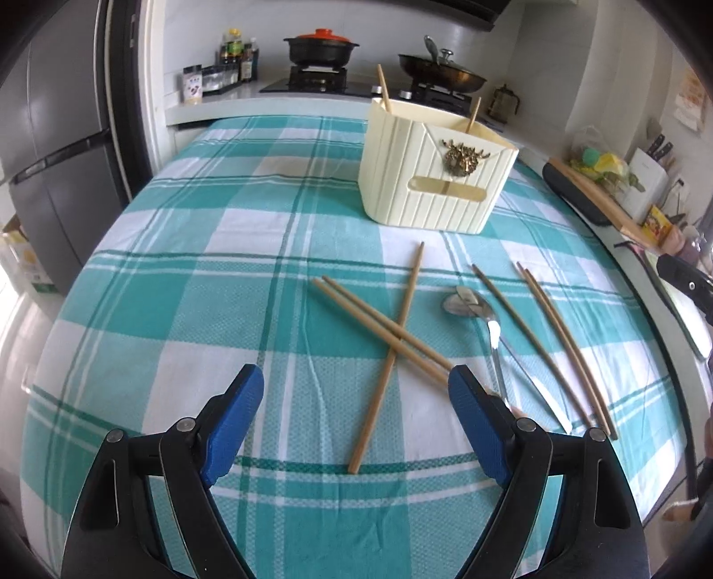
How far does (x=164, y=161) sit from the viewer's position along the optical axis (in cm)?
55.0

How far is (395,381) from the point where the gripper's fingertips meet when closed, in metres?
0.067

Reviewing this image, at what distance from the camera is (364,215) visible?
31.3cm

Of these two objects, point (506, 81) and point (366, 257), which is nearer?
point (366, 257)

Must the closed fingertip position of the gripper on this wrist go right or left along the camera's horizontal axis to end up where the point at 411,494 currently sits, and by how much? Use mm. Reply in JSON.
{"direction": "right", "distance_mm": 35}

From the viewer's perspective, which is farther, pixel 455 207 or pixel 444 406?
pixel 455 207

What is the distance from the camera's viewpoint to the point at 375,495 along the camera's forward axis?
13.2cm

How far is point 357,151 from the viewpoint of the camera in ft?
1.479

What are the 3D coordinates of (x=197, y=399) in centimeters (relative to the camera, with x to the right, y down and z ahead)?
(-10.5, 7.0, 15.3)

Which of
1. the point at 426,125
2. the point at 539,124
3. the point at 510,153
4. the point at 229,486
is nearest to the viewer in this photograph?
the point at 229,486

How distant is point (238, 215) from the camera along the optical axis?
0.928 ft

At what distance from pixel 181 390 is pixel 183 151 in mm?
478

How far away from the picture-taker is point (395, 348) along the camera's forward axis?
0.652ft

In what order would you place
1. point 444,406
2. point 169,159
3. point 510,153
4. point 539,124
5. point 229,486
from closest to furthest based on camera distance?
point 229,486 < point 444,406 < point 510,153 < point 169,159 < point 539,124

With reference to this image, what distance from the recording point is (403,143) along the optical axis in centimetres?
22.9

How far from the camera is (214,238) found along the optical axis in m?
0.253

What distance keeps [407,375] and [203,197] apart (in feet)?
1.045

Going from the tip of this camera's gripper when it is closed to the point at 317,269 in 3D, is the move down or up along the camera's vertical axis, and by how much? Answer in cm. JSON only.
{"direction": "up", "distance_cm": 5.7}

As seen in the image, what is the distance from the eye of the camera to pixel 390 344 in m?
0.201

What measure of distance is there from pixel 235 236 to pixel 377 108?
20.6 centimetres

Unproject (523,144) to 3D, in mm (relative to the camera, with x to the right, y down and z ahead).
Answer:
(517, -459, 632)

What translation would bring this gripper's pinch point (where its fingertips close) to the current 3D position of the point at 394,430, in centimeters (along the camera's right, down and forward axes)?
(2.6, 5.3, 3.1)

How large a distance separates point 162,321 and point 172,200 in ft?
0.663

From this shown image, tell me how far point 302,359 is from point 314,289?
0.213 feet

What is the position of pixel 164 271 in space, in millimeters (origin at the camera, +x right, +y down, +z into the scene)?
(-181, -22, 217)

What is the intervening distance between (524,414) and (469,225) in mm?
227

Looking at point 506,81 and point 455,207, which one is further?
point 506,81
